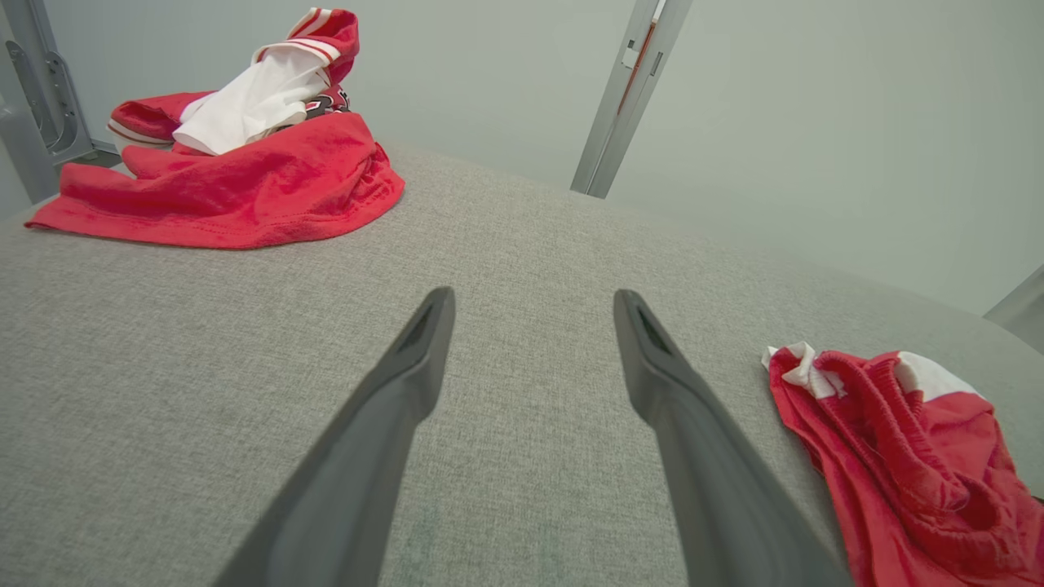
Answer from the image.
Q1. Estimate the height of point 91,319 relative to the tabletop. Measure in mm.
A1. 0

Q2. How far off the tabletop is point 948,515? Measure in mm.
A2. 36

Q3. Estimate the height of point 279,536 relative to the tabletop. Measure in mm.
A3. 110

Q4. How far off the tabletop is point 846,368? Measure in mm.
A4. 38

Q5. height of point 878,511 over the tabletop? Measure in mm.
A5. 20

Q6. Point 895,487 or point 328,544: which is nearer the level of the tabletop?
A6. point 895,487

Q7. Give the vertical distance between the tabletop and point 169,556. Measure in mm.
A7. 0

